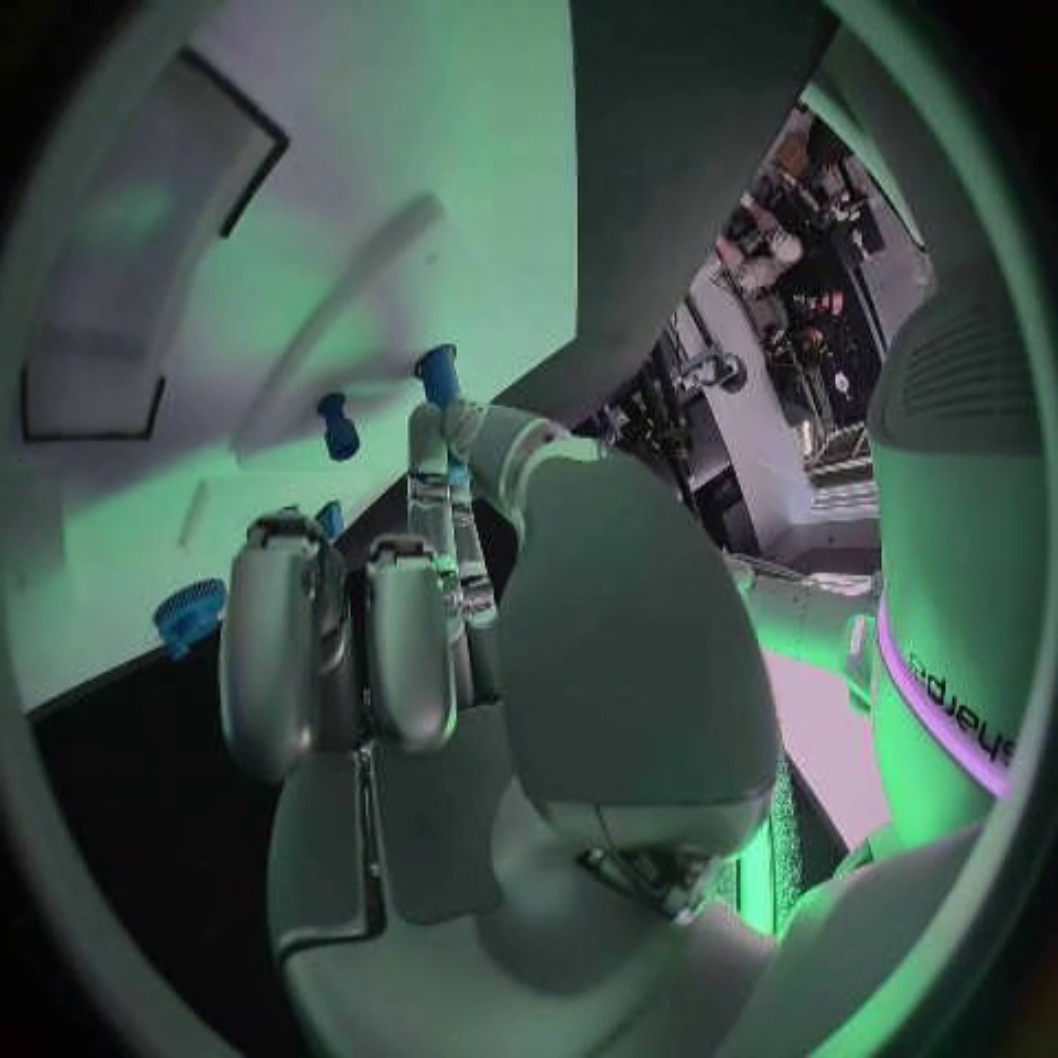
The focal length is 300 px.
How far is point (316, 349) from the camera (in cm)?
8.0
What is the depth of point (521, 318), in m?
0.153
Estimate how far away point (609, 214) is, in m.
0.109
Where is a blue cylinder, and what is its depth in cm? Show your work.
Location: (439, 375)
Edges: (434, 350), (440, 407)
Apparent span = √((440 − 434)² + (407 − 350)²) = 57 px
True span ≈ 2.4 cm
Distance from the camera = focal length × true span / apparent span = 300 × 2.4 / 57 = 12.6 cm
